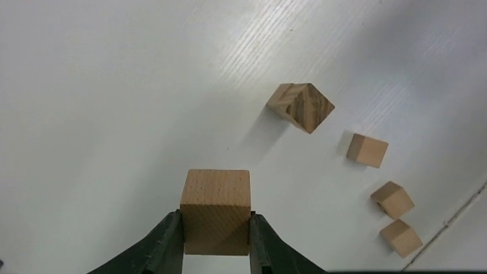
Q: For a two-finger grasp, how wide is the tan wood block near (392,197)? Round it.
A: 4 cm
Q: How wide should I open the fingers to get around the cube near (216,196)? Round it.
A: 3 cm
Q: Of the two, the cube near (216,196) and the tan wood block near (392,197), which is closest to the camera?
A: the cube
